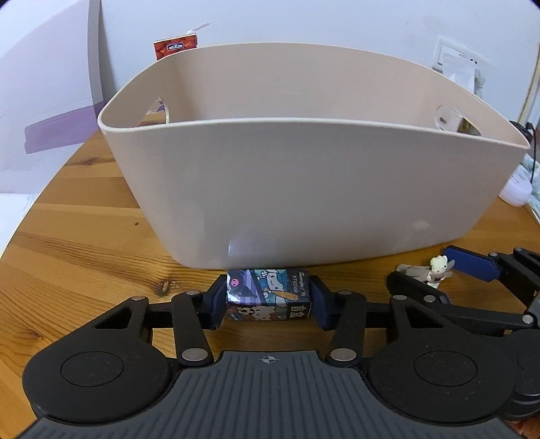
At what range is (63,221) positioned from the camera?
0.682 ft

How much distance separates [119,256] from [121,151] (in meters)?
0.13

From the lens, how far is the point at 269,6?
0.37 metres

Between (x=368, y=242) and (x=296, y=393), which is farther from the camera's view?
(x=368, y=242)

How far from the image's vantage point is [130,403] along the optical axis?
0.04m

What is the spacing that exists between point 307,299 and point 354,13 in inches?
21.59

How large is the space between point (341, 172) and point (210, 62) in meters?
0.20

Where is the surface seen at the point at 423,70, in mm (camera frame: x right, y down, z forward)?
(181, -179, 218)

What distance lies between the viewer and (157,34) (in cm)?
40.9

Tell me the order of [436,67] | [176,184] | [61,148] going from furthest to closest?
[61,148] > [436,67] > [176,184]

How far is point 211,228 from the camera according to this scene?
13.0 cm

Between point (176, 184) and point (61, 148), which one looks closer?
point (176, 184)

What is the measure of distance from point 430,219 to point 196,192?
0.15 metres

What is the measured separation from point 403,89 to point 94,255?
0.37m

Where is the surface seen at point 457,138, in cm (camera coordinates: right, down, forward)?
(8.9, -3.9, 9.1)

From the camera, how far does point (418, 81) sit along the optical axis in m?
0.23

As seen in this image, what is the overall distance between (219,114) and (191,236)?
0.18 m

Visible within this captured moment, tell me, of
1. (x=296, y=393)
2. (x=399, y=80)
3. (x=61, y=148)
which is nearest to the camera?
(x=296, y=393)

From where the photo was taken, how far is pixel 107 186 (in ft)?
0.80

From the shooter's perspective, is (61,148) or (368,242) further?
(61,148)

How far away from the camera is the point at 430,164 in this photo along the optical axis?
4.09 inches

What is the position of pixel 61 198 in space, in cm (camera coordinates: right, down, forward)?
(-26.0, -3.0, 23.3)

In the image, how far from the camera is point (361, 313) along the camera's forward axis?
0.08 metres
